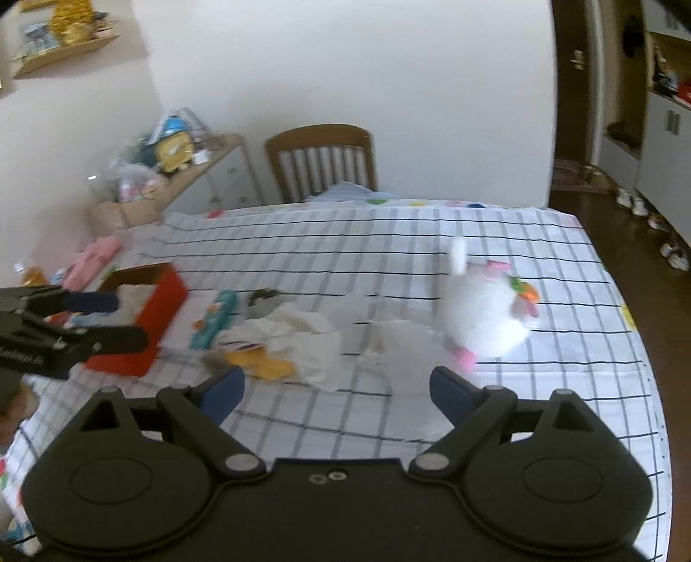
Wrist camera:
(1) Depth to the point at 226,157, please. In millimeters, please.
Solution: Around 1115 mm.
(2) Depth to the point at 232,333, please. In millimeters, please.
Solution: Around 358 mm.
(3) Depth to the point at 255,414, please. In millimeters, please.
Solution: Around 321 mm.
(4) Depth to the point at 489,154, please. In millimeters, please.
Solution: Around 1077 mm.
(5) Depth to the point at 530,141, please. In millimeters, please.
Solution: Around 988 mm.
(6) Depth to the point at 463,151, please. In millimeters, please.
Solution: Around 1094 mm.
